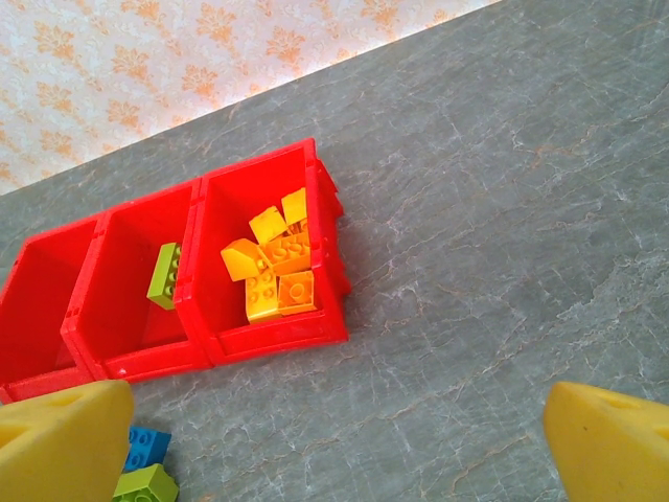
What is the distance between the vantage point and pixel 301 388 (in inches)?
13.29

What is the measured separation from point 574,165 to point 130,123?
63.7 cm

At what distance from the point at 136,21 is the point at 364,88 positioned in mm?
316

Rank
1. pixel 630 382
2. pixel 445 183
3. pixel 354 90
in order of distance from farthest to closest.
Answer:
1. pixel 354 90
2. pixel 445 183
3. pixel 630 382

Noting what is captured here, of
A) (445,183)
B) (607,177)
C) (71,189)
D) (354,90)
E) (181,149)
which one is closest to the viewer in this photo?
(607,177)

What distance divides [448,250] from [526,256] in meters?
0.062

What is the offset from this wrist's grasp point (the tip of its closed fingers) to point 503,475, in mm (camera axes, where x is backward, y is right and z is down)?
(-165, 105, 110)

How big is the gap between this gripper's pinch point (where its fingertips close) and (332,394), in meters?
0.246

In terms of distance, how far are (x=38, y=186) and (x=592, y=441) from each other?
856mm

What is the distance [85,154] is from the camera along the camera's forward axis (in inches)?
27.14

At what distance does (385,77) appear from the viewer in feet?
1.685

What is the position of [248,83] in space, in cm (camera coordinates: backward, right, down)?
(-60.7, -13.5, -24.5)

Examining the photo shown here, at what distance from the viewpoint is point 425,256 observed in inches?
14.19

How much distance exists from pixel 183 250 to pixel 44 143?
0.516 m

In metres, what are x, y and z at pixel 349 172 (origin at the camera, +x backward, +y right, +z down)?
(-0.448, 0.012, -0.083)

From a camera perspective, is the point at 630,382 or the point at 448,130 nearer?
the point at 630,382

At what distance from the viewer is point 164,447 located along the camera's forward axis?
1.145 feet

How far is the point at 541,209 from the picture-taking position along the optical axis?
13.56 inches

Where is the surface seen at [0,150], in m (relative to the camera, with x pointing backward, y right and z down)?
(-0.687, -0.574, -0.165)

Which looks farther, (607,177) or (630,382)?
(607,177)

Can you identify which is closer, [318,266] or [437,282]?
[318,266]

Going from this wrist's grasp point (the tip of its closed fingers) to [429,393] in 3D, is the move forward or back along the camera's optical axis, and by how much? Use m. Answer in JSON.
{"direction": "forward", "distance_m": 0.207}

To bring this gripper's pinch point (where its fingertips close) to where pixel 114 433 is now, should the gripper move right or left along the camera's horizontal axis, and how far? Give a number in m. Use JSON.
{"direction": "left", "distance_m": 0.048}

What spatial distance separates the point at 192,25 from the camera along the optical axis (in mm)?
545

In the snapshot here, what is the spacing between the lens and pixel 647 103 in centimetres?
36.2

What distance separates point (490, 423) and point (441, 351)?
59mm

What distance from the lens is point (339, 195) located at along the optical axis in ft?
1.429
